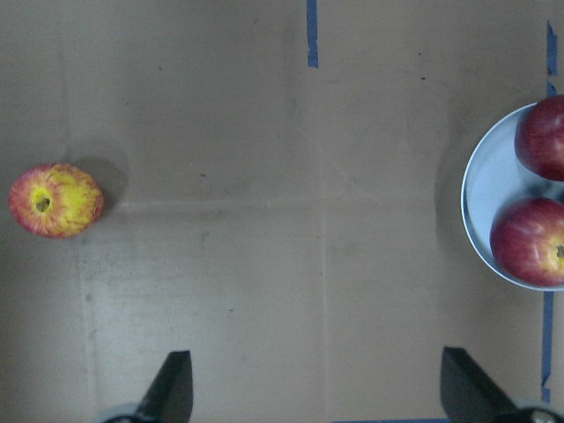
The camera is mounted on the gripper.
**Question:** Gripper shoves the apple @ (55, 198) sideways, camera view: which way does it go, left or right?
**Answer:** left

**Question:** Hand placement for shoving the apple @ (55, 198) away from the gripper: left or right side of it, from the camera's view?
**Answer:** right

